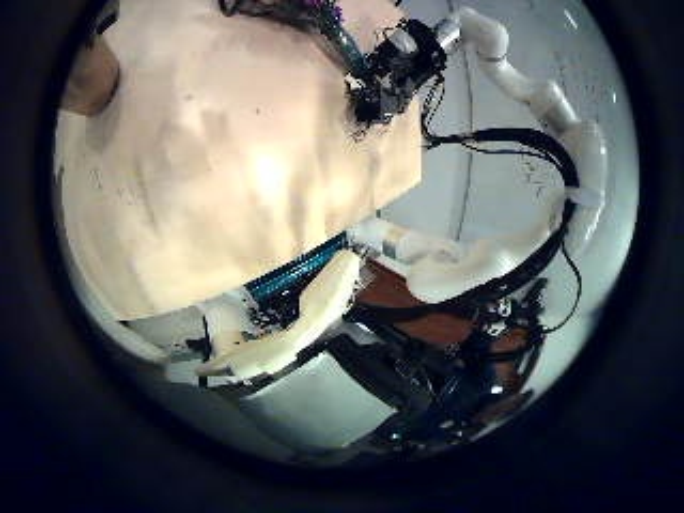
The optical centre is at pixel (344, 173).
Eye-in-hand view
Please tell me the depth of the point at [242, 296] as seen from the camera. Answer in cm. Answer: 27.2 centimeters
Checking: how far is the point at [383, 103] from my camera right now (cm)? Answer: 32.1 centimeters
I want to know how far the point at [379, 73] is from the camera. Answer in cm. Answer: 33.4 centimeters
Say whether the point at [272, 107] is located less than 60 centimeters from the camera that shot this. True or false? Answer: true
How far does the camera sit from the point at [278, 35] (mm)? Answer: 237 millimeters
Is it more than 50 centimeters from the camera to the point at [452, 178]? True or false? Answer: true
